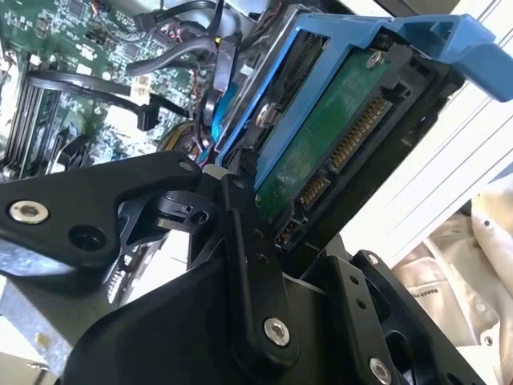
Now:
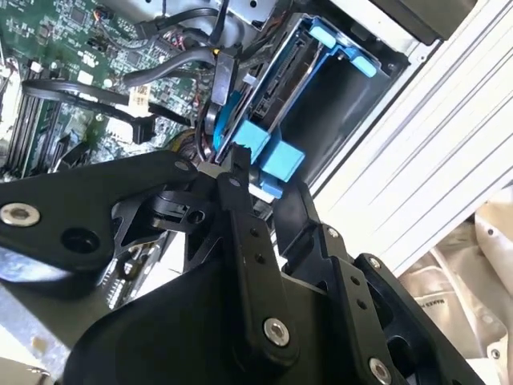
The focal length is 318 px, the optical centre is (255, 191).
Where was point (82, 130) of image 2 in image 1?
[80, 123]
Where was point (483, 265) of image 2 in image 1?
[478, 257]
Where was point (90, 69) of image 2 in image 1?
[89, 62]
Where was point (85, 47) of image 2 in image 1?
[83, 40]
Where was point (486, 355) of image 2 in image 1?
[479, 343]
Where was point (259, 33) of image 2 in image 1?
[256, 25]
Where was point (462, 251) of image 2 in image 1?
[456, 242]
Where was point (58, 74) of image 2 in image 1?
[57, 67]
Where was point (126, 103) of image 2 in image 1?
[127, 94]
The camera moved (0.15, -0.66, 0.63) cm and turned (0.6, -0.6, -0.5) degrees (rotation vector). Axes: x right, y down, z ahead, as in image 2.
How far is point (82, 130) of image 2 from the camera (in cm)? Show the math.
In image 1: (80, 123)
Lens distortion: small
With the camera's turn undone = (80, 123) rotated by (-0.6, 0.6, 0.5) degrees = (85, 125)
Shift in y = 125 - 130 = -5 px, too small to triangulate
Depth ≈ 35.5 cm
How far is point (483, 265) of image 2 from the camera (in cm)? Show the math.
In image 1: (478, 257)
Lens distortion: small
With the camera's turn undone = (478, 257) rotated by (-0.6, 0.6, 0.5) degrees = (483, 263)
Shift in y = 263 - 265 = -2 px, too small to triangulate
Depth ≈ 62.9 cm
